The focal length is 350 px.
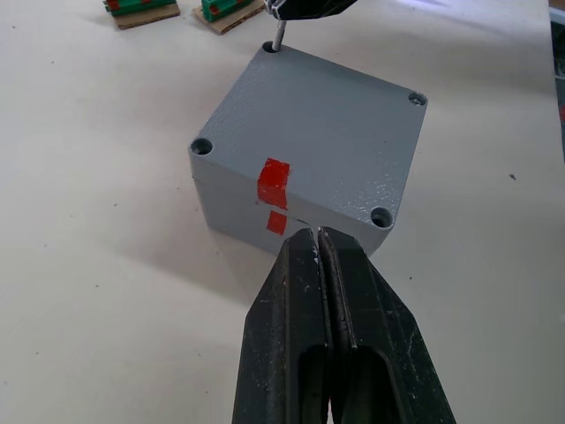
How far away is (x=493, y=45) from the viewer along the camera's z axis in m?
0.273

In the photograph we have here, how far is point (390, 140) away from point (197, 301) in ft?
0.347

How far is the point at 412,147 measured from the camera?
13.5 centimetres

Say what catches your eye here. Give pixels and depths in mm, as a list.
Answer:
- grey lid (318, 124): 134 mm
- grey box (239, 207): 140 mm
- small screw (278, 40): 151 mm

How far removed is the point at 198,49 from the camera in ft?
0.766

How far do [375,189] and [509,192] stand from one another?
0.126 meters

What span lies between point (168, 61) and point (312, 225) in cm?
16.5

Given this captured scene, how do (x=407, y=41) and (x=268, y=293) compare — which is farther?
(x=407, y=41)

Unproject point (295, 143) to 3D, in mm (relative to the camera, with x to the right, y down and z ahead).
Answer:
(4, -25, 129)

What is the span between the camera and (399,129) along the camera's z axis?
0.453 ft

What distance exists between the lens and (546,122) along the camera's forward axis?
235 mm

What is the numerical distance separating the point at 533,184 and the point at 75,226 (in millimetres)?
254

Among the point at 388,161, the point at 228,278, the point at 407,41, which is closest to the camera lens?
the point at 388,161

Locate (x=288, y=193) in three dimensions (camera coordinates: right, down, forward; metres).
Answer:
(0.001, -0.006, 0.119)

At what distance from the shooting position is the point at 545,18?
11.94 inches

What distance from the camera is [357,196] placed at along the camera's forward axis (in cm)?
12.1

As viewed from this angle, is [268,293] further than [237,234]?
No

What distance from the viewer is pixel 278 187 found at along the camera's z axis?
0.119 metres
